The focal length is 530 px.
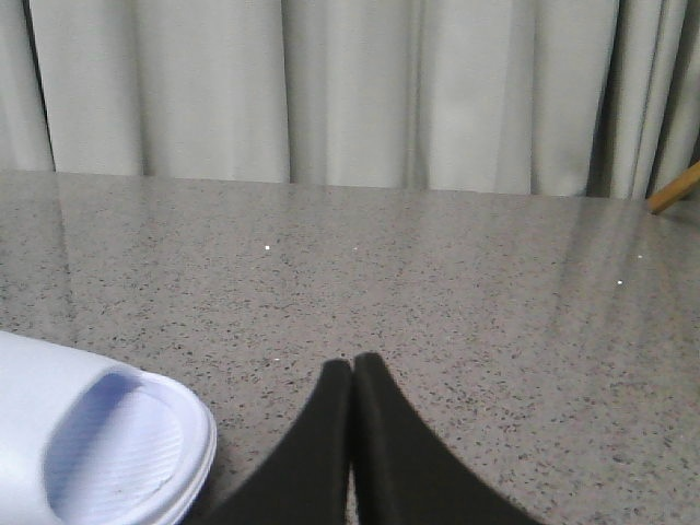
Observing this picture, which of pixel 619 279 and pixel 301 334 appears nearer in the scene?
pixel 301 334

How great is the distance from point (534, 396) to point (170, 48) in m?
0.510

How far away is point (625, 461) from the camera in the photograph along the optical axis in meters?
0.238

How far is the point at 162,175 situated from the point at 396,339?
423 millimetres

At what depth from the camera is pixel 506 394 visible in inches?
10.93

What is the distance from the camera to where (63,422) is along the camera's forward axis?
185 mm

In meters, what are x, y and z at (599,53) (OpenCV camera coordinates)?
(0.272, -0.219, 0.598)

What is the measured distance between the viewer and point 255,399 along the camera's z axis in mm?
261

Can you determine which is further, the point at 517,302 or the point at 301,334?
the point at 517,302

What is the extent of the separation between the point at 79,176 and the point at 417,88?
39.4cm

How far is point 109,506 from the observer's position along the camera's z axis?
181mm

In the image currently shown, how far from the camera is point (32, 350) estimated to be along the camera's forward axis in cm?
21.5

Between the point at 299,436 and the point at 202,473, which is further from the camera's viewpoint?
the point at 202,473

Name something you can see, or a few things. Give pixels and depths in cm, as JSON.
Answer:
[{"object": "wooden stick", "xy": [673, 188], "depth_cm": 58.9}]

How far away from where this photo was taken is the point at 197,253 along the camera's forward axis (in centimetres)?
42.5

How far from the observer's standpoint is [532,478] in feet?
0.740

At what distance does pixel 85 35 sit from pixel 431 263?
431mm

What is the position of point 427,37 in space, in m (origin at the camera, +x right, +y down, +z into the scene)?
(0.080, -0.234, 0.589)
